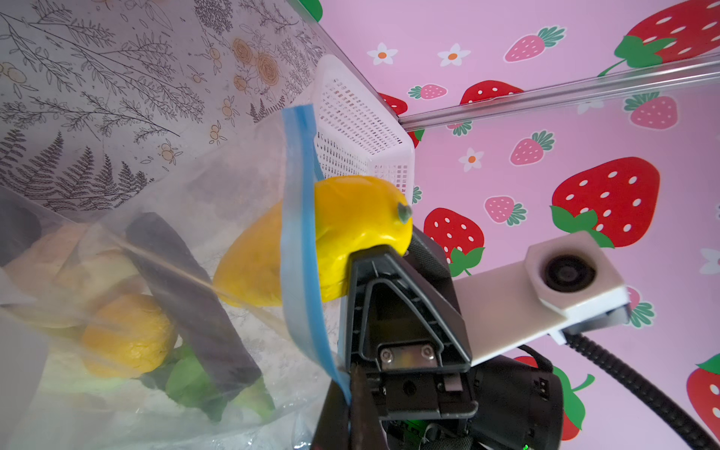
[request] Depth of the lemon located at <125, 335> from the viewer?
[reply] 21 centimetres
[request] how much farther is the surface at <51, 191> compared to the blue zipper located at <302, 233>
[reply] 13 centimetres
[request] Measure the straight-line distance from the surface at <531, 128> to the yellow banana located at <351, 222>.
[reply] 75 centimetres
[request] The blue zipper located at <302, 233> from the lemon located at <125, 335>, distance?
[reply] 22 centimetres
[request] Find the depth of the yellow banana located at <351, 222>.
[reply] 10 centimetres
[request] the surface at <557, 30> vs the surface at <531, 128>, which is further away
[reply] the surface at <531, 128>
